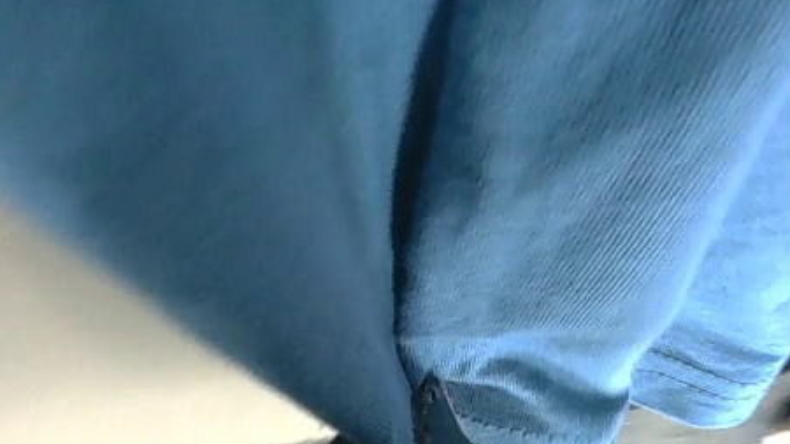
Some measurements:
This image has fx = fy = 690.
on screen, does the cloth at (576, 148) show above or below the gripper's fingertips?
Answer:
above
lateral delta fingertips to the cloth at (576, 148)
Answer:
right: 2.7 cm
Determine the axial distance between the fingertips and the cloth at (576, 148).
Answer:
around 0.9 cm
